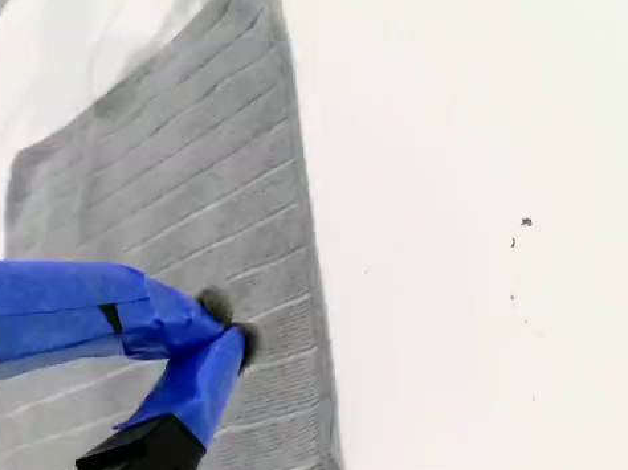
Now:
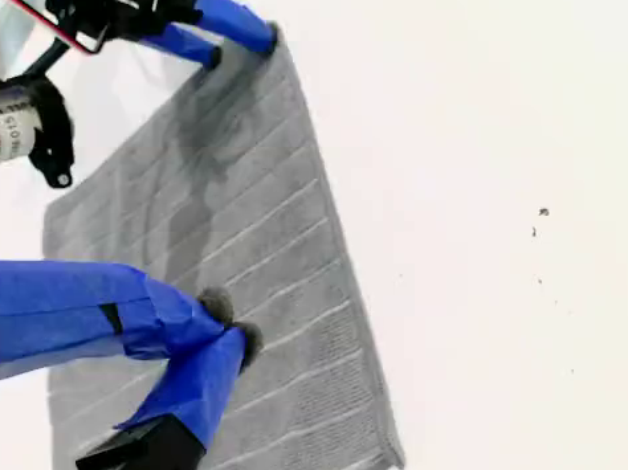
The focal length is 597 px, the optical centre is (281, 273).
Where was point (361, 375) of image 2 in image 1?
[310, 376]
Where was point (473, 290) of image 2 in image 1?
[440, 299]
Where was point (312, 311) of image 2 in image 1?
[269, 300]
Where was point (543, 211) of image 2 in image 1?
[526, 221]
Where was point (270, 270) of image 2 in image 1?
[233, 251]
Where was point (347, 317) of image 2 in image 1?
[305, 311]
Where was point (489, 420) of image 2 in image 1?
[437, 442]
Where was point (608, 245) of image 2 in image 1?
[590, 268]
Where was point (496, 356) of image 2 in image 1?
[454, 374]
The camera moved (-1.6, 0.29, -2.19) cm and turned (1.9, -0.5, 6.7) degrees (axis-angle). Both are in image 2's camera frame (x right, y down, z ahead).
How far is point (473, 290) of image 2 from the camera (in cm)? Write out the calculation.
Match in image 1: (440, 299)
Lens distortion: small
With the camera's turn undone = (440, 299) rotated by (-1.9, 0.5, -6.7) degrees = (449, 300)
Parallax in x = 449 - 473 = -24 px
Pixels from centre = 449 - 281 = 168 px
Depth = (focal length × move right - pixels from centre × move ahead) / parallax = (597 × (-1.6) - 168 × (-2.19)) / (-24) = (-955.2 - (-367.92)) / (-24) = -587.28 / (-24) = 24.5 cm
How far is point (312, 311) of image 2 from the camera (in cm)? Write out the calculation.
Match in image 1: (269, 300)
Lens distortion: small
With the camera's turn undone = (269, 300) rotated by (-1.9, 0.5, -6.7) degrees = (279, 321)
Parallax in x = 279 - 312 = -33 px
Pixels from centre = 279 - 281 = -2 px
Depth = (focal length × move right - pixels from centre × move ahead) / parallax = (597 × (-1.6) - (-2) × (-2.19)) / (-33) = (-955.2 - 4.38) / (-33) = -959.58 / (-33) = 29.1 cm
